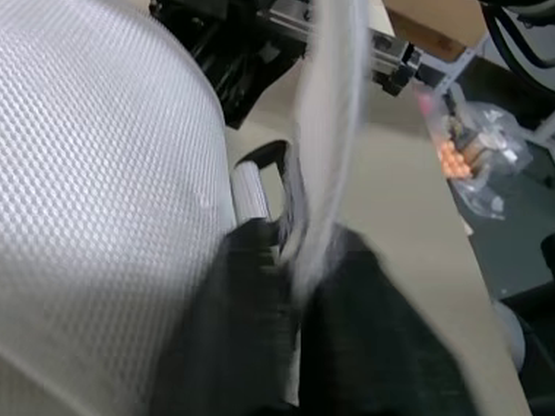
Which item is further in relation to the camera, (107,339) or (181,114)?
(181,114)

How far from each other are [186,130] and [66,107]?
0.027 m

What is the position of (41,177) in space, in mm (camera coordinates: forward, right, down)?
(79, -33, -4)

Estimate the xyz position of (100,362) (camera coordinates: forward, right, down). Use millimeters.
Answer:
(70, -22, 19)

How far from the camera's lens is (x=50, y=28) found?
0.352ft

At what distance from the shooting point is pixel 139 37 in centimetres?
12.7

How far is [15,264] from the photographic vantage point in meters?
0.069

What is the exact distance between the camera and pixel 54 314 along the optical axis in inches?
2.71

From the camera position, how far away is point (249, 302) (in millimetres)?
68

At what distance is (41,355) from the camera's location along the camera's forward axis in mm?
67

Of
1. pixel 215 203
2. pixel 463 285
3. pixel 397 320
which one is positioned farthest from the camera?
pixel 463 285

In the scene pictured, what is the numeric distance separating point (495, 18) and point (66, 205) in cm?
29.0

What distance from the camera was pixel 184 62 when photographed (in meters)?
0.132

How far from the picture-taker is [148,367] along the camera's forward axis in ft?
0.244

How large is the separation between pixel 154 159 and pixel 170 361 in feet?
0.145

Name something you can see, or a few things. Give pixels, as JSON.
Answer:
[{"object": "thin white strap", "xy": [332, 105]}]

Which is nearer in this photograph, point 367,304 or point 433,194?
point 367,304
